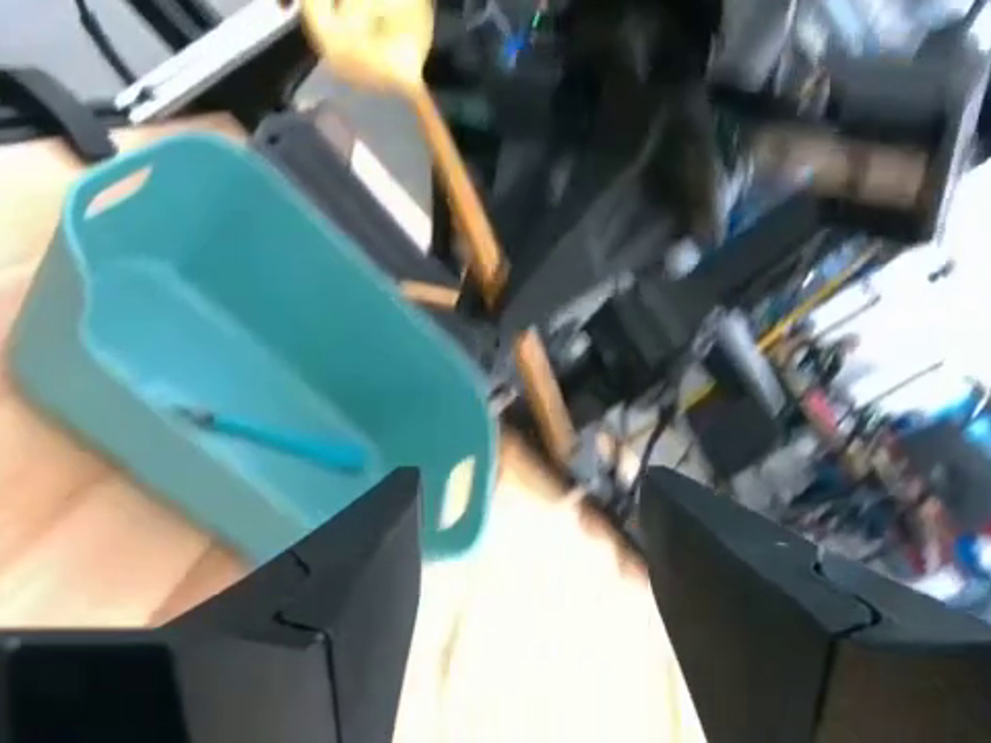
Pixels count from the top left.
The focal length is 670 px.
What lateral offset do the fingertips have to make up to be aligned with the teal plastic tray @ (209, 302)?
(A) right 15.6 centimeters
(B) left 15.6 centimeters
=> (B)
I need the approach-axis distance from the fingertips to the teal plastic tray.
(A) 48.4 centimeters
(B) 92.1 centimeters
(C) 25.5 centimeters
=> (C)
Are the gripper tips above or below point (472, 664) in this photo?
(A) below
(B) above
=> (B)
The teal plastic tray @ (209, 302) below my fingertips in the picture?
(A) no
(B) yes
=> (A)
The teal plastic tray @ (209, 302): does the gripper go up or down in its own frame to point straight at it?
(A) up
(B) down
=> (B)
